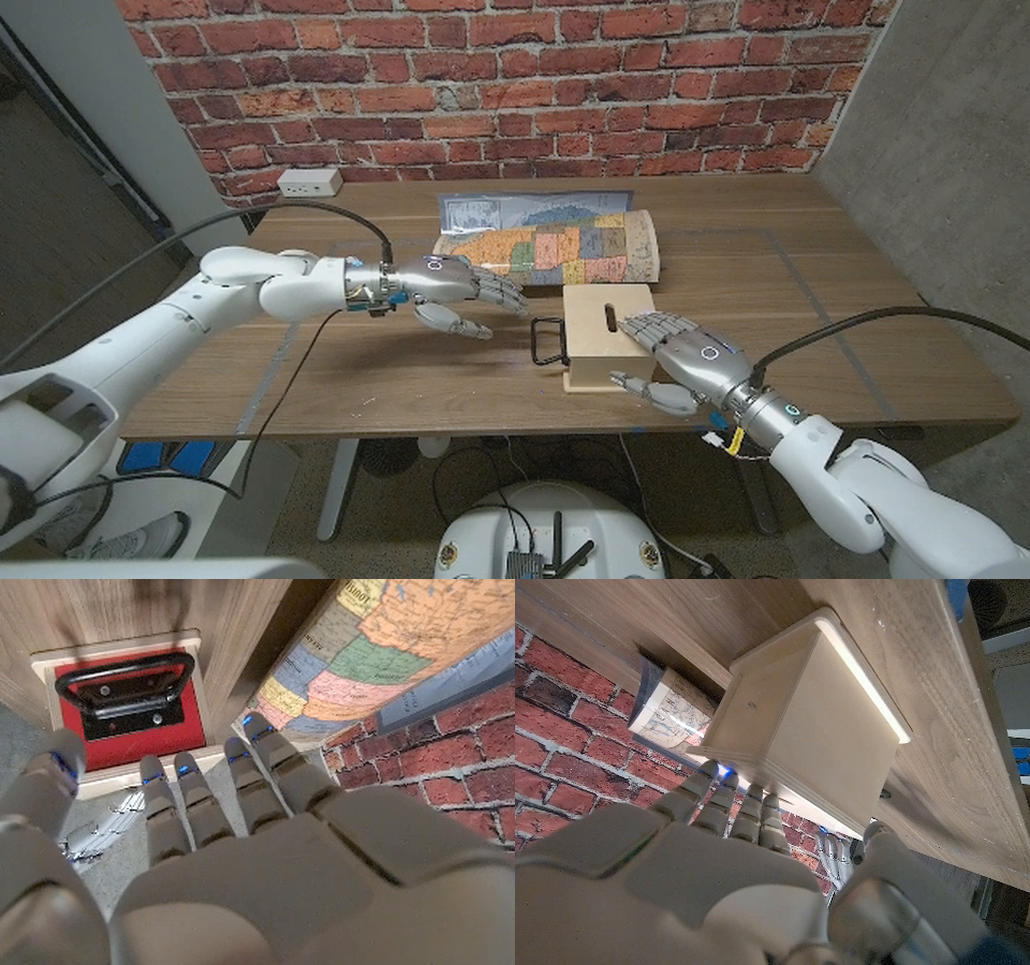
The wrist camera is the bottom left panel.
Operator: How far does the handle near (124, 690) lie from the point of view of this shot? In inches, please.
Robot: 10.4 inches
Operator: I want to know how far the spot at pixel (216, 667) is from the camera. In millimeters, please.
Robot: 382 millimeters
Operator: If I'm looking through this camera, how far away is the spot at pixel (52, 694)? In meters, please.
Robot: 0.263 meters
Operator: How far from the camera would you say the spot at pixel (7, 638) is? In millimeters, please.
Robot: 209 millimeters
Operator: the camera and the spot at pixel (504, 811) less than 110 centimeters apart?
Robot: yes
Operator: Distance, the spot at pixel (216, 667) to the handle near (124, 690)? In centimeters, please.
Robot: 14.4 centimeters
